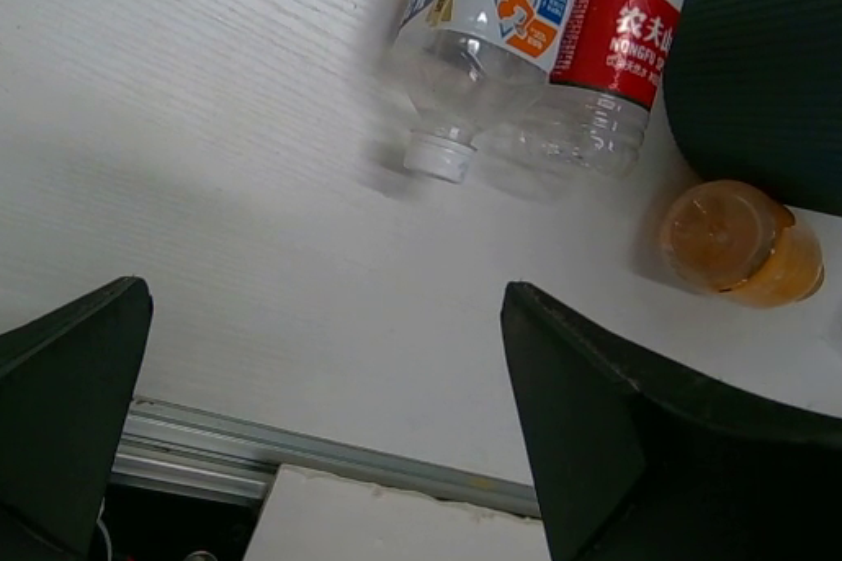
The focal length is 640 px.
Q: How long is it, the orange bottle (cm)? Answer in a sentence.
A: A ruler laid along the orange bottle would read about 9.8 cm.
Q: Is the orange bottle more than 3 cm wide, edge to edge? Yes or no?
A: yes
